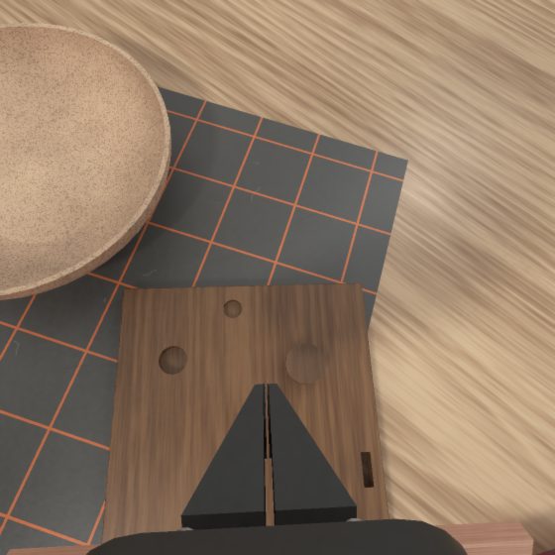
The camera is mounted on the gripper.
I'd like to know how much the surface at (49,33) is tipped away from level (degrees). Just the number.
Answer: 84
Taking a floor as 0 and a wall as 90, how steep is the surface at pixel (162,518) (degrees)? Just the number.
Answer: 0
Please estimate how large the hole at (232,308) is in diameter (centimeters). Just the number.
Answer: 1
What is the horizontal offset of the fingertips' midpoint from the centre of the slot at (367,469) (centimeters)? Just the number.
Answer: 6
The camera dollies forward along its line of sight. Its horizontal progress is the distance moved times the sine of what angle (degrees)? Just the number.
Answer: 19
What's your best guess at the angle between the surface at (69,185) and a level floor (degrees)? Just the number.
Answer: 0
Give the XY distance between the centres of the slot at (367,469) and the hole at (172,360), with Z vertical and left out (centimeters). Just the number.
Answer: 12
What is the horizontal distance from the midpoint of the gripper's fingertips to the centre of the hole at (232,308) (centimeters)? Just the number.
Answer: 5
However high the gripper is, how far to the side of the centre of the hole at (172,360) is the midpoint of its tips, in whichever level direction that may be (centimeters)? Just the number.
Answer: 5
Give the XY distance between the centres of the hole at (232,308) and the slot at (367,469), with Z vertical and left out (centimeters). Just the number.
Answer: 11
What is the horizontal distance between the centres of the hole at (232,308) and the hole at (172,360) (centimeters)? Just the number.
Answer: 4
